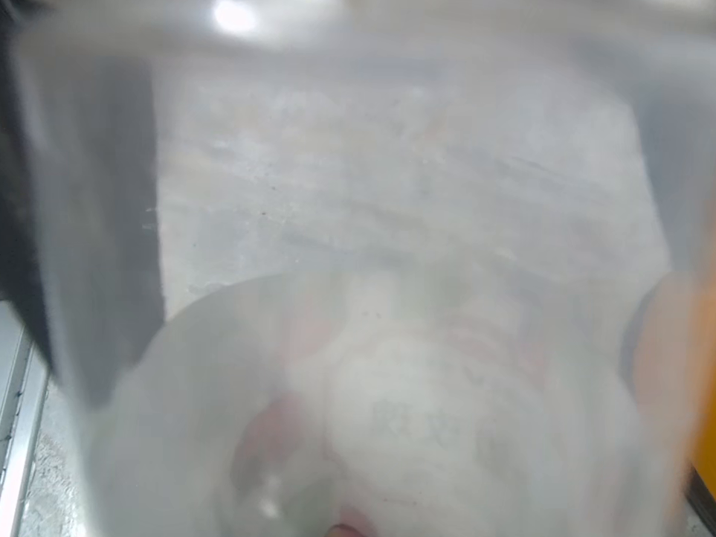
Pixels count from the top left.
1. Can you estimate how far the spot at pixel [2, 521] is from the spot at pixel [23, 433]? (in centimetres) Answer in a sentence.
The segment joining the spot at pixel [23, 433] and the spot at pixel [2, 521] has a length of 4.4cm.
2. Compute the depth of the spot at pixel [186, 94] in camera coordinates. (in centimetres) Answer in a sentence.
The spot at pixel [186, 94] sits 8.0cm from the camera.
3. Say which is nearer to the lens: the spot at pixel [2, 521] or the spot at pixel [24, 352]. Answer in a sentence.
In the depth comparison of the spot at pixel [2, 521] and the spot at pixel [24, 352], the closer one is the spot at pixel [2, 521].
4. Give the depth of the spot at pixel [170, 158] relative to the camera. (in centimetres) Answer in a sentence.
Relative to the camera, the spot at pixel [170, 158] sits at a depth of 8.7cm.
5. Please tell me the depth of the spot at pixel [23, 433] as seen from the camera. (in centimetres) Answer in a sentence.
From where the picture was taken, the spot at pixel [23, 433] is about 29.1cm away.
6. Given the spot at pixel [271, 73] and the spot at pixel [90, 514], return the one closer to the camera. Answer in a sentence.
Depth-wise, of the spot at pixel [271, 73] and the spot at pixel [90, 514], the nearer is the spot at pixel [271, 73].
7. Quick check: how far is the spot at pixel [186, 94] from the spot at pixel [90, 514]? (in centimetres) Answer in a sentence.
distance from the spot at pixel [186, 94] to the spot at pixel [90, 514] is roughly 8.4cm
